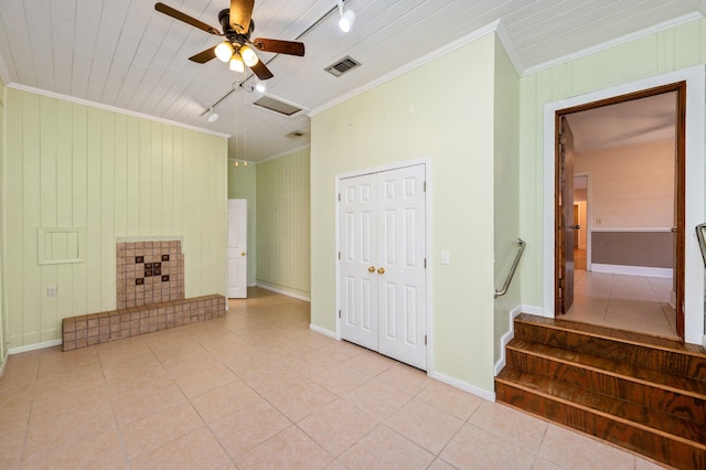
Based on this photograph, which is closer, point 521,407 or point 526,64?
point 521,407

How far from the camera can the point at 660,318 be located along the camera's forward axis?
9.70 ft

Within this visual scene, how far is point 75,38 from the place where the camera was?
8.36 feet

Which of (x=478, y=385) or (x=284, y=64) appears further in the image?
(x=284, y=64)

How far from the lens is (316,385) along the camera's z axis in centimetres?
270

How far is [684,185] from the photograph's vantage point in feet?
7.84

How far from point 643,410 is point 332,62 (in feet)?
12.7

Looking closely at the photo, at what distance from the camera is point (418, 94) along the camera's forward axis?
116 inches

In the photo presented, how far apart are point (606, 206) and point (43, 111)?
9.75 metres

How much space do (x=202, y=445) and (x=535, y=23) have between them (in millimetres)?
4110

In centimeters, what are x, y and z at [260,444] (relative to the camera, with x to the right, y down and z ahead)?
(-63, 143, 198)

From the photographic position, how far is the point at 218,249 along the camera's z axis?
5.14 m

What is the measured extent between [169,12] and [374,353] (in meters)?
3.50

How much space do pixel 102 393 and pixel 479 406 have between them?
3.29 metres

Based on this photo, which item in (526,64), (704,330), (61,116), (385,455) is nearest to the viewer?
(385,455)

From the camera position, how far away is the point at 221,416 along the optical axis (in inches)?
88.9

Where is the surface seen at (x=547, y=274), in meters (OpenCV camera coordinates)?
(2.04, 0.41, 3.02)

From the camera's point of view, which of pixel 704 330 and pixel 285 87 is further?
pixel 285 87

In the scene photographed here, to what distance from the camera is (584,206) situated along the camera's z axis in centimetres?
934

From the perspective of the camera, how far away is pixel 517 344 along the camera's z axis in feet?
9.04

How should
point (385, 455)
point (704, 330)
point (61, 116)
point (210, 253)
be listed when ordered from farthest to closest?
1. point (210, 253)
2. point (61, 116)
3. point (704, 330)
4. point (385, 455)

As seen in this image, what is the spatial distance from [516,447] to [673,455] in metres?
0.89

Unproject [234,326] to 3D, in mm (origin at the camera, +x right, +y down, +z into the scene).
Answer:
(-1794, 1376, 4359)
